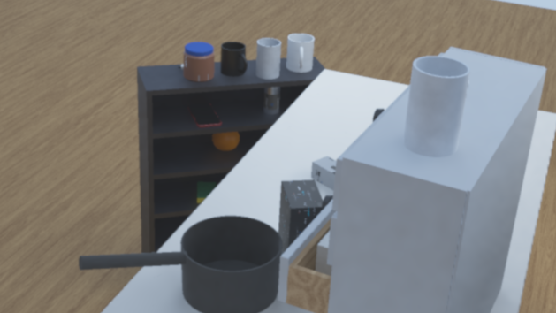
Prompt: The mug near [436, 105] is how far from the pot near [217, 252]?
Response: approximately 0.66 meters

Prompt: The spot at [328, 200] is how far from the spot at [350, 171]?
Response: approximately 0.31 meters

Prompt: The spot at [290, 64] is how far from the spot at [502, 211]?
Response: approximately 1.40 meters

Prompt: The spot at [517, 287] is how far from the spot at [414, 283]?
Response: approximately 0.55 meters

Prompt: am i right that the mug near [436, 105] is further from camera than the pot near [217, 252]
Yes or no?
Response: no

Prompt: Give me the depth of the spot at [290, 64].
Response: approximately 2.60 meters

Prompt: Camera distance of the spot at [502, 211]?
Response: approximately 1.28 meters

